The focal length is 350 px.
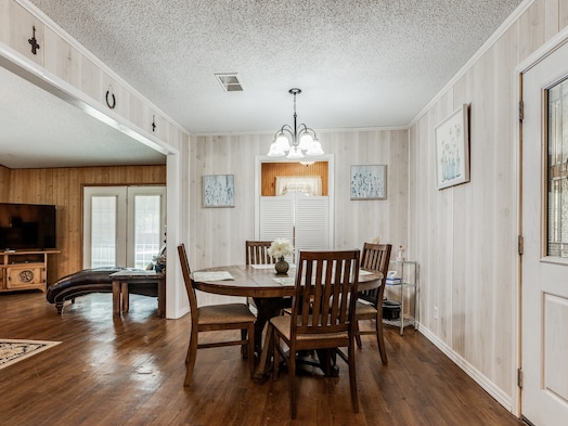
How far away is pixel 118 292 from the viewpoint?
4.46m

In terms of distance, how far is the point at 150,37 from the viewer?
94.6 inches

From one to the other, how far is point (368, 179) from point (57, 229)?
19.6 ft

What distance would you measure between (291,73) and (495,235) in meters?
1.98

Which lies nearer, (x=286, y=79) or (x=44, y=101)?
(x=286, y=79)

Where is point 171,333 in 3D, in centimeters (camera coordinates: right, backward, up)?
(-120, -368, -128)

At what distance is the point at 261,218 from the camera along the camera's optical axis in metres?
4.82

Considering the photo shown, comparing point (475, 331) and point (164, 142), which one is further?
point (164, 142)

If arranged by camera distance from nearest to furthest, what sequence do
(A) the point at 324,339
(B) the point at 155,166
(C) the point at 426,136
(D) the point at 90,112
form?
(A) the point at 324,339 → (D) the point at 90,112 → (C) the point at 426,136 → (B) the point at 155,166

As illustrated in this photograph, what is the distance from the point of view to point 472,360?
8.97 feet

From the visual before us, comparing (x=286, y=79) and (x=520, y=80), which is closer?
(x=520, y=80)

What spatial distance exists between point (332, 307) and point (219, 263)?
2.90 meters

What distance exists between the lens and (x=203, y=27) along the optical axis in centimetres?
231

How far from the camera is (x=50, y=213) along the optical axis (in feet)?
21.1

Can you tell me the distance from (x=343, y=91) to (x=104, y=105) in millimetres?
2131

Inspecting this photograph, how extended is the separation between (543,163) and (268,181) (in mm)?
4292

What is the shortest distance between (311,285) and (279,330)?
421 millimetres

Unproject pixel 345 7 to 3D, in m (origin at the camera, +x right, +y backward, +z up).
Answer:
(0.35, -2.13, 1.21)

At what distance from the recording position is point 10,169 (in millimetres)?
6852

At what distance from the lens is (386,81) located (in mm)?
3255

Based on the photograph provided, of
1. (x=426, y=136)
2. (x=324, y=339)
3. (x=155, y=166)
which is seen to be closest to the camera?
(x=324, y=339)

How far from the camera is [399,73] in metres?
3.08

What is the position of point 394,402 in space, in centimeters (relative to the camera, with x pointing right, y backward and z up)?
(70, -228, -121)
